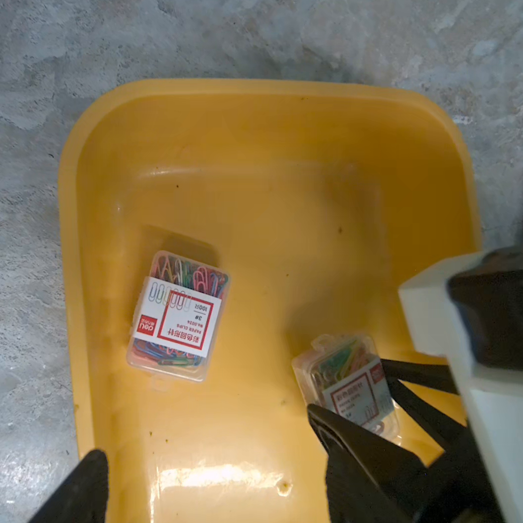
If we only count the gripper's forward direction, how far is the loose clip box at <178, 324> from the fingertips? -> Looks like 10.7 cm.
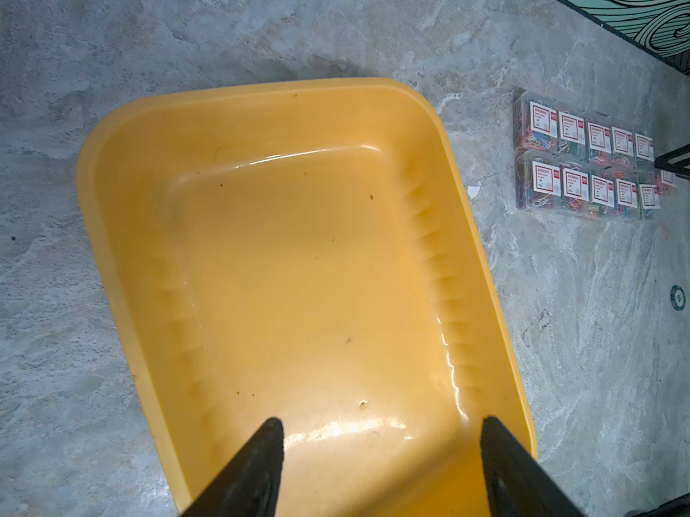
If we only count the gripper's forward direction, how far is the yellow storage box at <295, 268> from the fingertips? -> Looks like 16.9 cm.
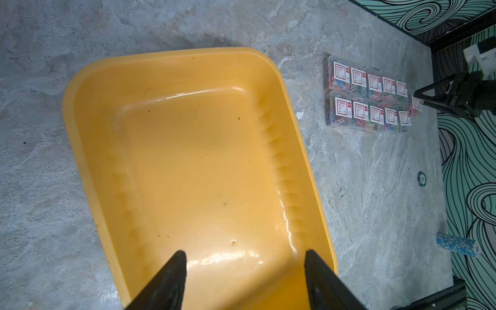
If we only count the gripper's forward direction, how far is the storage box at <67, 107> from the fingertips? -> Looks like 9.6 cm.
